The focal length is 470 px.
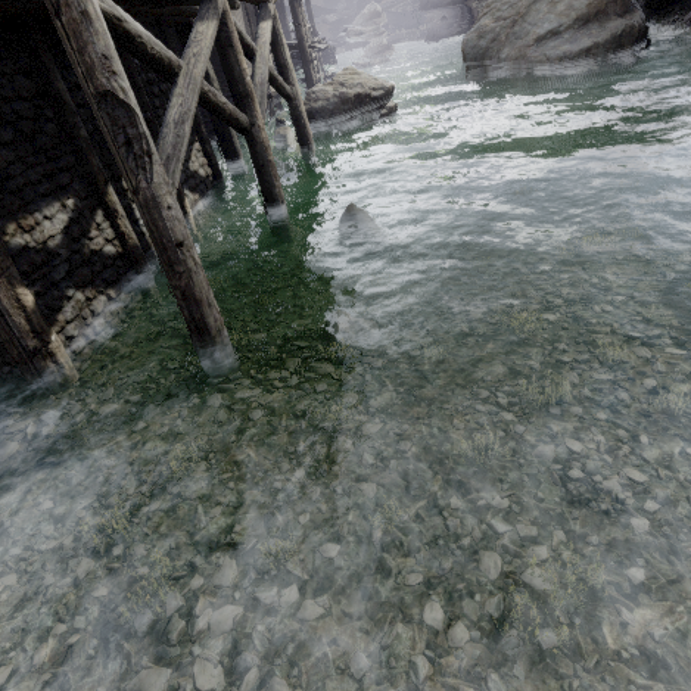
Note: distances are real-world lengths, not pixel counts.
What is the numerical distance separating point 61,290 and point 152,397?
2092mm

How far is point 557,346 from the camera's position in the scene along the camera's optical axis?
18.6 ft

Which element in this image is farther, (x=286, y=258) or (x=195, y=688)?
(x=286, y=258)

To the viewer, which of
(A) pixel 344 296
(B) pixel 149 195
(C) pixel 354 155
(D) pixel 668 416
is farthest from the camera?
(C) pixel 354 155

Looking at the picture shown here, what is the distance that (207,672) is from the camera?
10.7 feet

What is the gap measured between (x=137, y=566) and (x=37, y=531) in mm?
1242

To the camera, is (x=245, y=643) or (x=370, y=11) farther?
(x=370, y=11)

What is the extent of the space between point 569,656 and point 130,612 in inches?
122

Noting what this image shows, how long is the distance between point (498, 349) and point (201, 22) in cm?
652

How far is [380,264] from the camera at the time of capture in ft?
26.8

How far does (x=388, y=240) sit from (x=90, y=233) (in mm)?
5080

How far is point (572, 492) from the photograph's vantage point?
4057 mm

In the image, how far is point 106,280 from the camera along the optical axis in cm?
733

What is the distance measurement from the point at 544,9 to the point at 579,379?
64.0 ft

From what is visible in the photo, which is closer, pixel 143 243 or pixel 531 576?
pixel 531 576

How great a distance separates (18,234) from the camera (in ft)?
18.8

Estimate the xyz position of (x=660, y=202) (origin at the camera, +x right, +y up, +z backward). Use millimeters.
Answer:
(5458, 2496, -8282)

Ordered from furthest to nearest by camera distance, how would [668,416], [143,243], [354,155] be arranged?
[354,155] → [143,243] → [668,416]

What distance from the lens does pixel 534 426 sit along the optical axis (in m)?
4.71

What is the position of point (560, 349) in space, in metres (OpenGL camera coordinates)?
(2.50, -0.04, -5.60)

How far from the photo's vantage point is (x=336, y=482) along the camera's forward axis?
4469mm

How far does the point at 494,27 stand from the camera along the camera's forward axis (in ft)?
66.5

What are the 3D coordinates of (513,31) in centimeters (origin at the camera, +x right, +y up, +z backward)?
(696, 1308, -1938)
